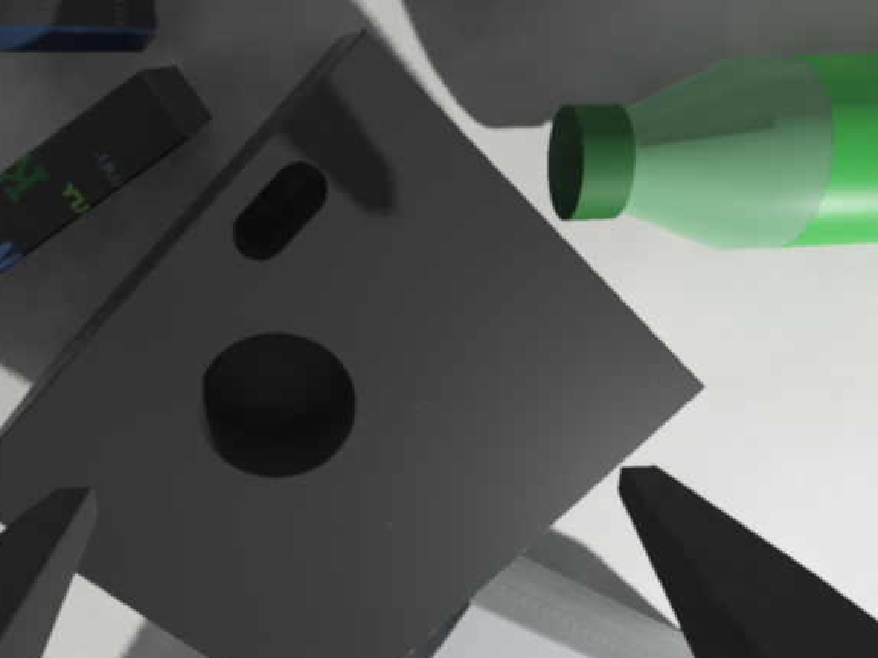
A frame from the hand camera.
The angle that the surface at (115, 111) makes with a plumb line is 90 deg.
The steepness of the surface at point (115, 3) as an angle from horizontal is 52 deg.
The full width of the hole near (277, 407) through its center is 34 mm.
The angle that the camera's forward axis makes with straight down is 21 deg.
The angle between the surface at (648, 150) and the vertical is 61 deg.
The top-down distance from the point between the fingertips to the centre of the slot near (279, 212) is 47 mm.
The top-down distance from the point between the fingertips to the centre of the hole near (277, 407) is 16 mm.
